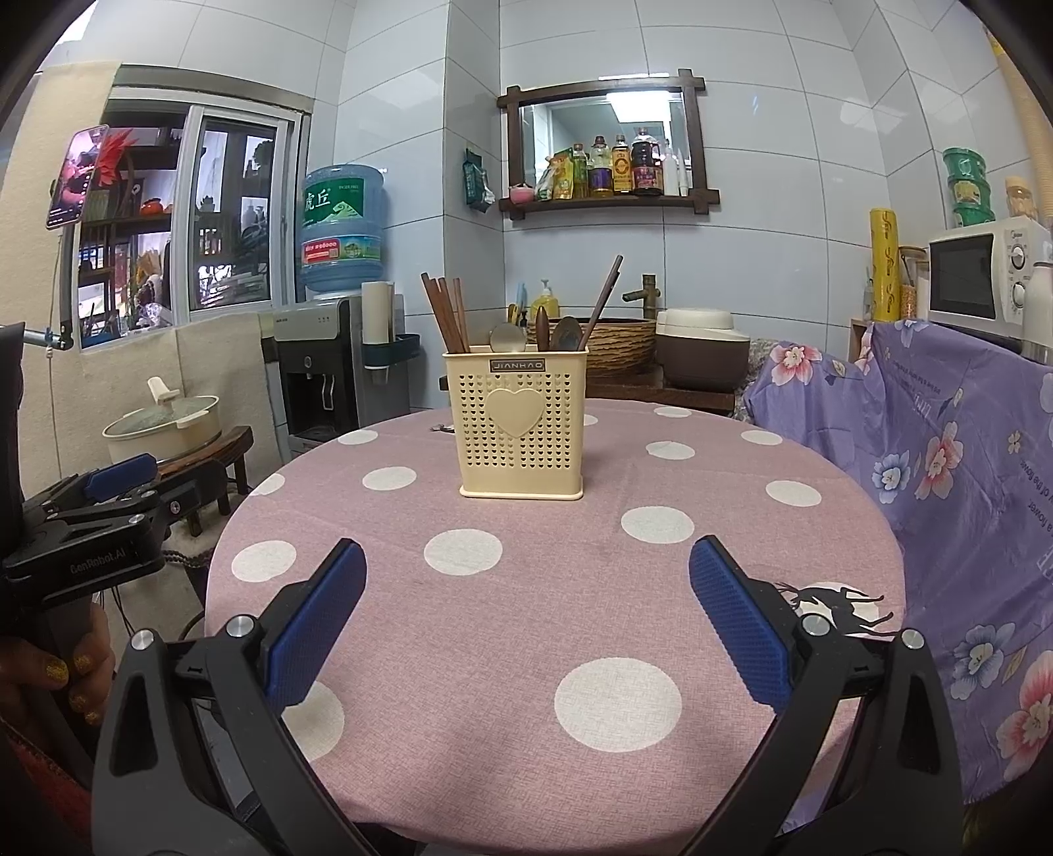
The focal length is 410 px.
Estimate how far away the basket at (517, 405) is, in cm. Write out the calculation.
True span ≈ 13.0 cm
Opposite edges: (453, 421), (583, 423)
Apparent span = √((583 - 453)² + (423 - 421)²) = 130 px
Depth = focal length × true span / apparent span = 410 × 13.0 / 130 = 41.0 cm
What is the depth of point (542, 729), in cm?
16.7
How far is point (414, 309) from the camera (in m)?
1.18
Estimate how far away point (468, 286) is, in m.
1.24
